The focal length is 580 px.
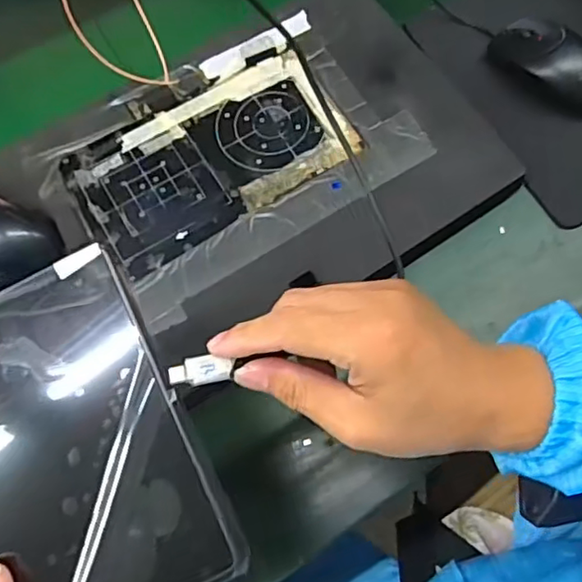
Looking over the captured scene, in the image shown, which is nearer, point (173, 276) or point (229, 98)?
point (173, 276)

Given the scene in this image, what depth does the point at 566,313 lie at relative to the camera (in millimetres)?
295

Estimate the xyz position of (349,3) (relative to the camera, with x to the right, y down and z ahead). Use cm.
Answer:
(5.2, -25.7, 50.8)

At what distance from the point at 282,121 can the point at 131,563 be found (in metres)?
0.329

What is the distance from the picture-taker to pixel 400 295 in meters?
0.276

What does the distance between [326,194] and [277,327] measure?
8.04 inches

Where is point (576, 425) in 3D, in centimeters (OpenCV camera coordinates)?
(14.3, 6.8, 27.3)

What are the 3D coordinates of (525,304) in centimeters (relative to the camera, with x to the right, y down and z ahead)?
(17.8, 1.0, 41.6)

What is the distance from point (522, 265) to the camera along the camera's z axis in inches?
16.75

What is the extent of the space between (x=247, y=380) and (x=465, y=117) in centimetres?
29.1

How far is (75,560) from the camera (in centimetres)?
30.4

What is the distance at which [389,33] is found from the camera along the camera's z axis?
484 mm

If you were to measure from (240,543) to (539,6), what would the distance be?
20.41 inches

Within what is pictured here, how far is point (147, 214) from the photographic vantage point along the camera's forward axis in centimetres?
47.6

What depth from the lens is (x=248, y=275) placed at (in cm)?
44.3

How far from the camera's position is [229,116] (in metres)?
0.492

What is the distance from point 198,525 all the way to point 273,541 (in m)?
0.124

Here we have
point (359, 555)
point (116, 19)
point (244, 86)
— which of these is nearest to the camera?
point (244, 86)

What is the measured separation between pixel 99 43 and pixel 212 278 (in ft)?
1.036

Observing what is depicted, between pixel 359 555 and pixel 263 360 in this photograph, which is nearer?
pixel 263 360

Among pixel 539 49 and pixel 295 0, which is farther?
pixel 295 0

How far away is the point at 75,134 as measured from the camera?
1.698 ft

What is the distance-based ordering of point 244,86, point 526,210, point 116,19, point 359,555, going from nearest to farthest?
1. point 526,210
2. point 244,86
3. point 359,555
4. point 116,19
